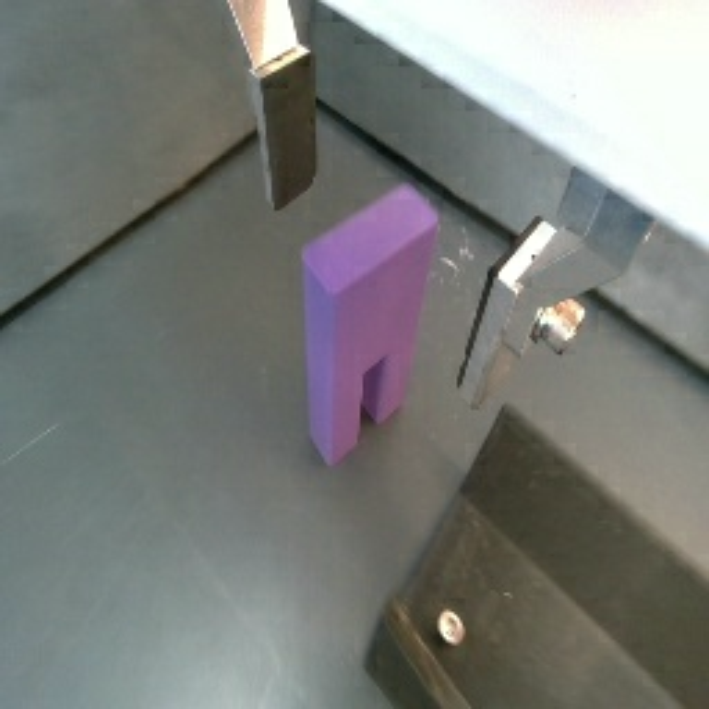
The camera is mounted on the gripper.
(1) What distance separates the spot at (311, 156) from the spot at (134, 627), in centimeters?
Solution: 17.2 cm
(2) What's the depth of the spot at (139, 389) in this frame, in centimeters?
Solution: 24.5 cm
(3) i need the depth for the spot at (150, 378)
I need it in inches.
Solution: 9.8 in
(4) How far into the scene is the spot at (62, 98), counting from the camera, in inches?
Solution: 10.6 in
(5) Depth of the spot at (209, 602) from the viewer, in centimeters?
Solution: 19.7 cm
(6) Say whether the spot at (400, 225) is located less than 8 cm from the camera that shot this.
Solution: nope
